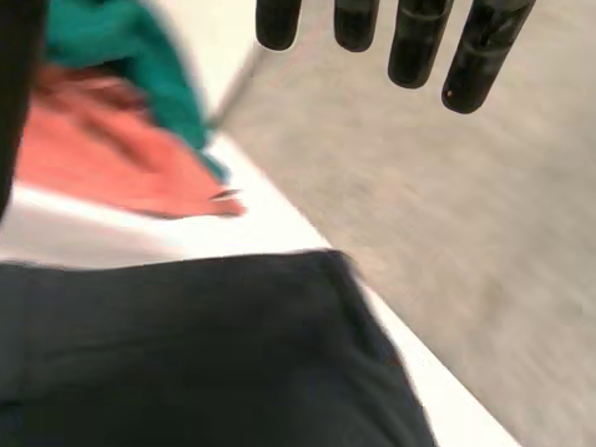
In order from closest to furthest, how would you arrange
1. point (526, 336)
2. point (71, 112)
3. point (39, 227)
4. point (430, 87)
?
1. point (39, 227)
2. point (71, 112)
3. point (526, 336)
4. point (430, 87)

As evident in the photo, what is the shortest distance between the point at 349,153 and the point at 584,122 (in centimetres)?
31.8

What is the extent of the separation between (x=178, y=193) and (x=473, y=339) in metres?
0.40

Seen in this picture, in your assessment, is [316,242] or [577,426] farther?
[316,242]

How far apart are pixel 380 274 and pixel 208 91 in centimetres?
44.7

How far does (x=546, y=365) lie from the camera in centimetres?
56.6

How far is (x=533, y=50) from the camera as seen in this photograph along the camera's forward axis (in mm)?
643

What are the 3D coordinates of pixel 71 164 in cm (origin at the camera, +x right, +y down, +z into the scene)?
(-19.5, -5.1, 40.8)

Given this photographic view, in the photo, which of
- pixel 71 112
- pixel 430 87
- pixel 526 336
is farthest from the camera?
pixel 430 87

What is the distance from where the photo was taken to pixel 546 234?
1.944ft

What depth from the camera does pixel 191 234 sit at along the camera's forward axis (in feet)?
1.49

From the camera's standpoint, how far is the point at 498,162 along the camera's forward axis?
2.109 ft

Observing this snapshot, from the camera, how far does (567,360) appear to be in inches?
21.85

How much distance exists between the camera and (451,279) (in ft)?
2.13

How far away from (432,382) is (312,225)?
0.911 ft

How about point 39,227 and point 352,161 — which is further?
point 352,161

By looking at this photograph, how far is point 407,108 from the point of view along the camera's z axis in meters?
0.74

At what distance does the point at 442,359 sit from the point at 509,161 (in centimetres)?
26.3

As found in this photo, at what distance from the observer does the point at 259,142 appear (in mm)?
921

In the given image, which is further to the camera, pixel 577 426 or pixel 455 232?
pixel 455 232

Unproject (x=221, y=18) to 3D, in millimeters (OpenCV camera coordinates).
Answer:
(-127, -340, 801)

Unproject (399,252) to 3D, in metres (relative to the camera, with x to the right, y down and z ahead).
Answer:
(0.141, 0.040, 0.703)

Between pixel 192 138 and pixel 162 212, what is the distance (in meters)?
0.11
